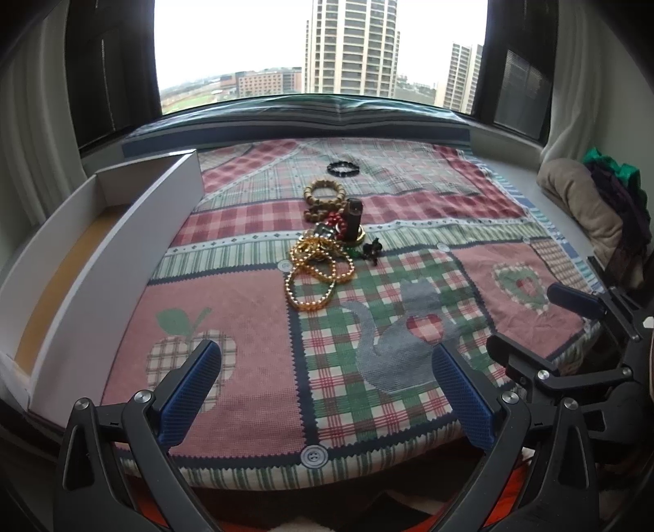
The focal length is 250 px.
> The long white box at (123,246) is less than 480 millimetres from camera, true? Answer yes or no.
Yes
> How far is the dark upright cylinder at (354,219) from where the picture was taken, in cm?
About 33.8 centimetres
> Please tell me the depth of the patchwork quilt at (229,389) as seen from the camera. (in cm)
About 21.1 centimetres
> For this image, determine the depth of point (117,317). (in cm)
About 22.7 centimetres
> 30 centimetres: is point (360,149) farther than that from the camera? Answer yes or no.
Yes
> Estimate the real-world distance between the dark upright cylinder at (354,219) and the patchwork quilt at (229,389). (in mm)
About 259 millimetres
